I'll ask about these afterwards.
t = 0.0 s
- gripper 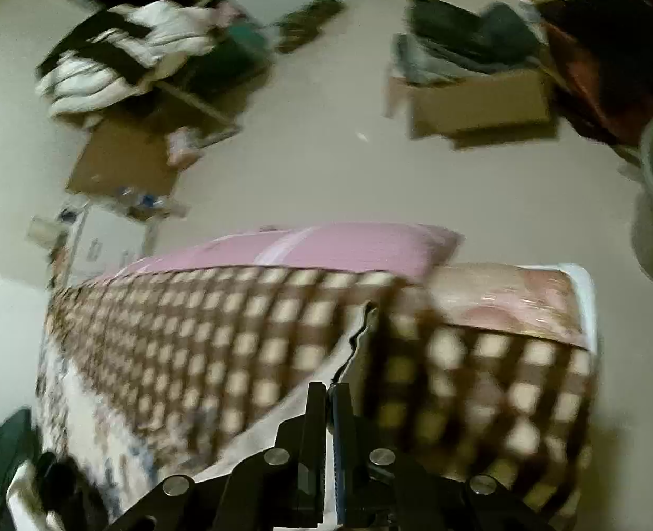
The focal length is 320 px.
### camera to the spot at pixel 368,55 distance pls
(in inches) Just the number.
41.0

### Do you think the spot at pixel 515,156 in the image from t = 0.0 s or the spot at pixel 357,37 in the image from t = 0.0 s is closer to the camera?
spot at pixel 515,156 in the image from t = 0.0 s

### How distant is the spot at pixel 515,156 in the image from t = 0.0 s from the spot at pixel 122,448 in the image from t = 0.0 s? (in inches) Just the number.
33.9

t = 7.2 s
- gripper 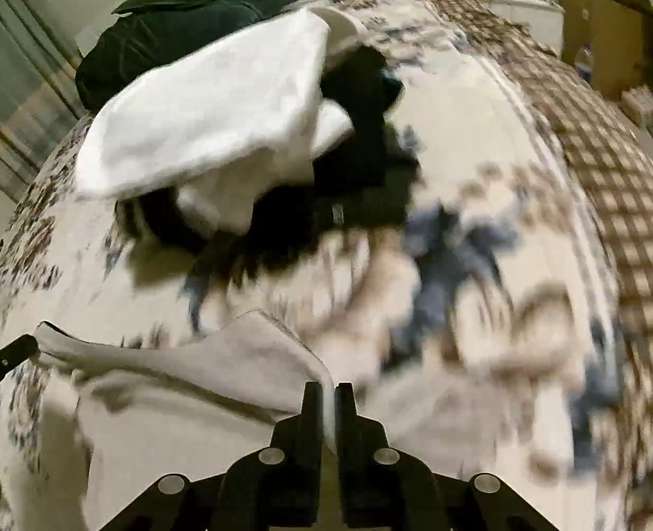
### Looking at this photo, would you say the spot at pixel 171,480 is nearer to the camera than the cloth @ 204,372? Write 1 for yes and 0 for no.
1

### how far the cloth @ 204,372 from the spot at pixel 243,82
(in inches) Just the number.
7.8

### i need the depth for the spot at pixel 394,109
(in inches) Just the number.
15.1

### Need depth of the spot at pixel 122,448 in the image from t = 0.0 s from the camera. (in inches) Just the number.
10.9

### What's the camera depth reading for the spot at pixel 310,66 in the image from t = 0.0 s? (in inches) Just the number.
49.1

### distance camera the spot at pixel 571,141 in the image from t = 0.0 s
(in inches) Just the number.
20.3

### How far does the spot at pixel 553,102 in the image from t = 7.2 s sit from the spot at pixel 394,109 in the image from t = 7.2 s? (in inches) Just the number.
9.0

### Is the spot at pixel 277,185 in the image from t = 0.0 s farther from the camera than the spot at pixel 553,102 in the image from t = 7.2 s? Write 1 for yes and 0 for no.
1

